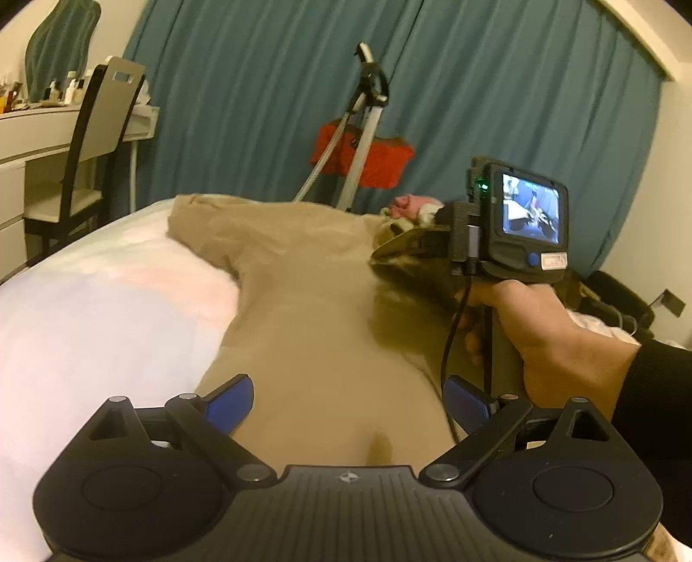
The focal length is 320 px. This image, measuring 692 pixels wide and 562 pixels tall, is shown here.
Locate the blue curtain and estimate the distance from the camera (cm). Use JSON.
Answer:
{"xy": [475, 87], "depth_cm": 120.9}

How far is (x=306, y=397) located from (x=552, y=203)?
0.756ft

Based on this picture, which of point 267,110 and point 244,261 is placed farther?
point 267,110

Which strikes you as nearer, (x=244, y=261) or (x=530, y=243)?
(x=530, y=243)

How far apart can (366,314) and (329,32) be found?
1437 millimetres

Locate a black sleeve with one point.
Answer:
[657, 397]

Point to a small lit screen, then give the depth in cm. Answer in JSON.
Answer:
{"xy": [530, 209], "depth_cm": 20.8}

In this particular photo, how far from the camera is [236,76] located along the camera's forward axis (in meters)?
1.150

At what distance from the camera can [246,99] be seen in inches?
47.60

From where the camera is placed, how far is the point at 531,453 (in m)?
0.060

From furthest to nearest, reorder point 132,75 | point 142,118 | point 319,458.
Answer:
point 142,118
point 132,75
point 319,458

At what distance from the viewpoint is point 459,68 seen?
116.7cm

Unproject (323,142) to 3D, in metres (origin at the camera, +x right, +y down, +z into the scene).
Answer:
(-0.098, -0.592, 1.120)

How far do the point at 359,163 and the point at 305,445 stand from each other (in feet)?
3.006

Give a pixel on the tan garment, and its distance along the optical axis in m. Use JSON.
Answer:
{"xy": [302, 294], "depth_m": 0.305}

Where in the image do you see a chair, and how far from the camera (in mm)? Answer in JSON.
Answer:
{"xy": [100, 143], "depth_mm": 733}

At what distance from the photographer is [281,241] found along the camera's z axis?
36.7 centimetres

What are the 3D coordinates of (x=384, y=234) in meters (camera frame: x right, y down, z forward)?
(0.051, -0.093, 0.458)

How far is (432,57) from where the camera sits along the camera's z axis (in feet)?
3.745

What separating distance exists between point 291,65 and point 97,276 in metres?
1.385

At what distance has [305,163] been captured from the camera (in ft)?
4.502

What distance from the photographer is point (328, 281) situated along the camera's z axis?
0.345 m

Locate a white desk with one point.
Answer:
[39,125]
